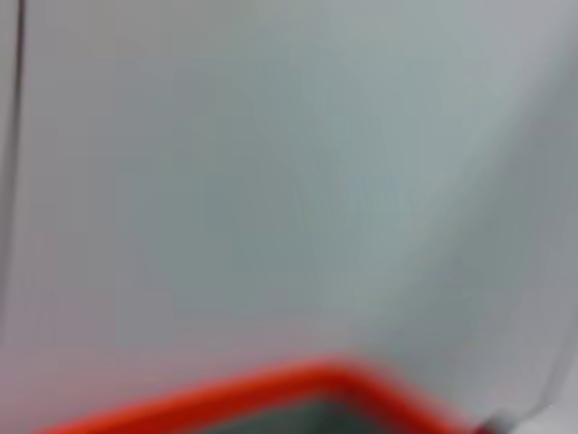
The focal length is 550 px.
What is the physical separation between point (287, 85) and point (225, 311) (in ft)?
0.469

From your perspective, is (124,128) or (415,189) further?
(415,189)

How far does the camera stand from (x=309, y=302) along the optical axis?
1.274 feet

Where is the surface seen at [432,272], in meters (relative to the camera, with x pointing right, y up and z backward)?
(0.128, -0.045, -0.475)

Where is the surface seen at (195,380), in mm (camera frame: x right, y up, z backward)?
(-55, -100, -347)

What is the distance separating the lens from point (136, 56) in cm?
25.0

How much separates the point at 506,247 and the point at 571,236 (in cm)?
13.6

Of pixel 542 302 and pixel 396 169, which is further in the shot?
pixel 542 302

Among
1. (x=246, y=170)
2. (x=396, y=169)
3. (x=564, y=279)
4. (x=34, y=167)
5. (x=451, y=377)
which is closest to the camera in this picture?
(x=34, y=167)

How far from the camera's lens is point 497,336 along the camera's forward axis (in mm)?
598

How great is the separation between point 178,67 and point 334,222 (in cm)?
15.8

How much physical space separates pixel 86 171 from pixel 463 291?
38.3 centimetres

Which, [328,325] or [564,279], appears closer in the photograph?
[328,325]

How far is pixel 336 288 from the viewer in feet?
1.317

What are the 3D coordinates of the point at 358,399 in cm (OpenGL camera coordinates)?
(5.4, -13.0, -40.3)

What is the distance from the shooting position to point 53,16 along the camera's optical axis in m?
0.223

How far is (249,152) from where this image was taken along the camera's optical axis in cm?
30.8

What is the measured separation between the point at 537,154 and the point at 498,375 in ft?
0.869

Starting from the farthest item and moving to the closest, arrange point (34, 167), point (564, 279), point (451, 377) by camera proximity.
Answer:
point (564, 279) > point (451, 377) > point (34, 167)

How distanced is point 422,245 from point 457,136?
91 millimetres

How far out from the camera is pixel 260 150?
312 millimetres

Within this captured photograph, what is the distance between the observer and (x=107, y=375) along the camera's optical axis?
1.018ft

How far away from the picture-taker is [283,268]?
0.360 meters
